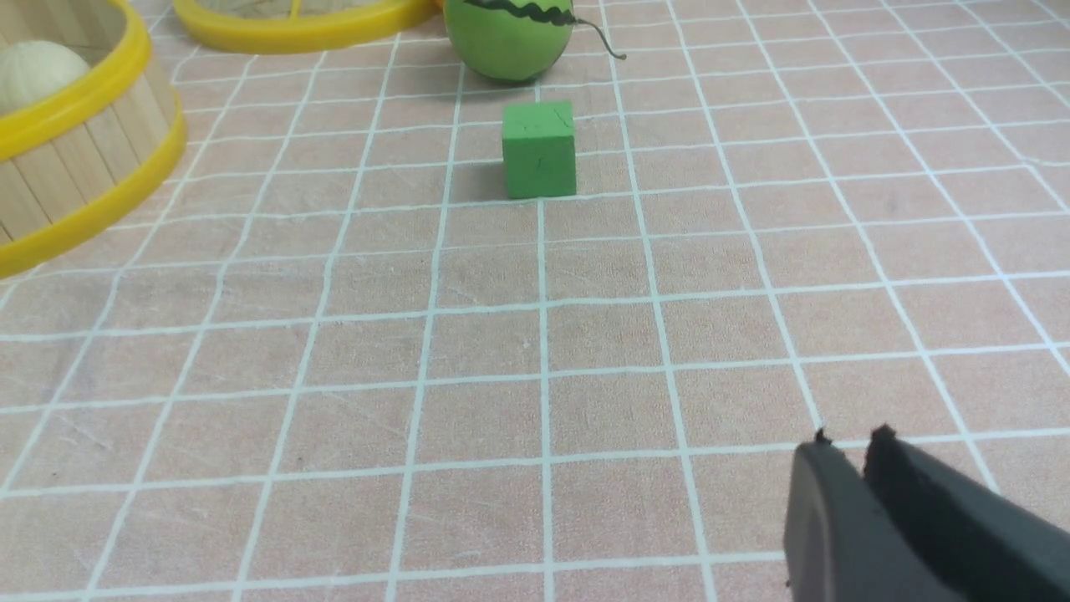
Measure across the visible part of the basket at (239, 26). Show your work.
Physical span ~ 15.8 cm
Edges: (185, 27), (411, 27)
Span in pixels = 411 - 185 = 226 px
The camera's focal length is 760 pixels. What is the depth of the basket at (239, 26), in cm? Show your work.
Depth = focal length * physical span / span in pixels = 760 * 15.8 / 226 = 53.1 cm
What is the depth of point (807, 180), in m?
0.38
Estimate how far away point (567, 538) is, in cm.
24.5
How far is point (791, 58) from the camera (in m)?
0.47
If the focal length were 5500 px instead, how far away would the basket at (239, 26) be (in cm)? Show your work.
Depth = focal length * physical span / span in pixels = 5500 * 15.8 / 226 = 384.5 cm
